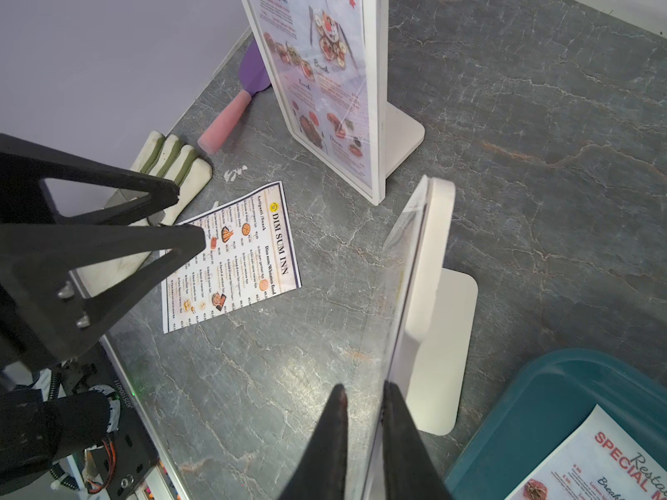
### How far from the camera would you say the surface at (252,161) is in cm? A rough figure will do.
It's roughly 41 cm from the lens.

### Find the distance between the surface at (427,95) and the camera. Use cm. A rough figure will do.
33 cm.

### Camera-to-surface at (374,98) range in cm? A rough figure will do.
Around 20 cm.

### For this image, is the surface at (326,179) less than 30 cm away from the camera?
nope

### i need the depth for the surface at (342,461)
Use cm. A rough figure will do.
7 cm from the camera.

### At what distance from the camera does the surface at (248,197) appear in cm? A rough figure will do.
Maybe 40 cm.

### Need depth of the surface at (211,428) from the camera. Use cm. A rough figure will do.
Its depth is about 35 cm.

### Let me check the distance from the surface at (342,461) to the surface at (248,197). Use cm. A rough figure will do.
Approximately 37 cm.

